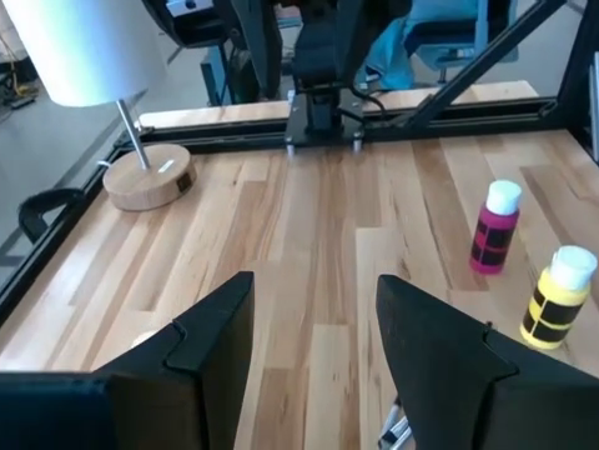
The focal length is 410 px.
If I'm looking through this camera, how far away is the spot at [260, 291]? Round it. Roughly 45 centimetres from the viewpoint.
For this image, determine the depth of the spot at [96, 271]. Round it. Around 50 centimetres.
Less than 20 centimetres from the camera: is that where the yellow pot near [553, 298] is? no
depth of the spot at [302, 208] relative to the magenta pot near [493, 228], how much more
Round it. About 16 centimetres.
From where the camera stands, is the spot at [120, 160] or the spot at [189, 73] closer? The spot at [120, 160] sits closer.
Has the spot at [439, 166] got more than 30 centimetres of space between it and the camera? yes
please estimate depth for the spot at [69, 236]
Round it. About 56 centimetres.
